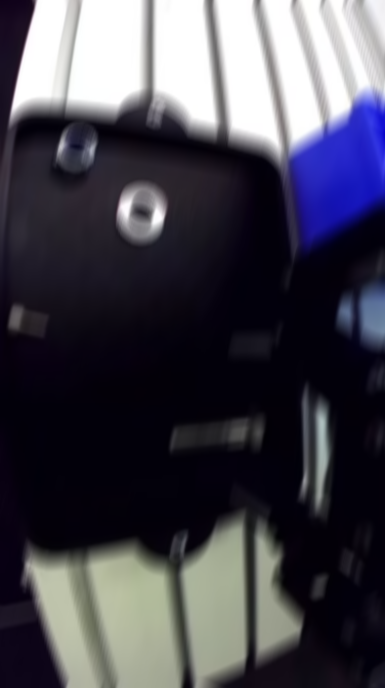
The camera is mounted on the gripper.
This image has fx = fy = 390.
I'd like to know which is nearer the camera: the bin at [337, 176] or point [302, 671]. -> the bin at [337, 176]
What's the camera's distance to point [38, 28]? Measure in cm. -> 15.4 centimeters
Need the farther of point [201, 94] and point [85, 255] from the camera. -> point [201, 94]
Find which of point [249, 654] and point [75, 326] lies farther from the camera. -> point [249, 654]
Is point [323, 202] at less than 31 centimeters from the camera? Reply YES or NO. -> YES
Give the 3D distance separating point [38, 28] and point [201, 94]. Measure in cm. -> 11.0 centimeters
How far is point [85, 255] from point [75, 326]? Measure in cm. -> 3.2 centimeters
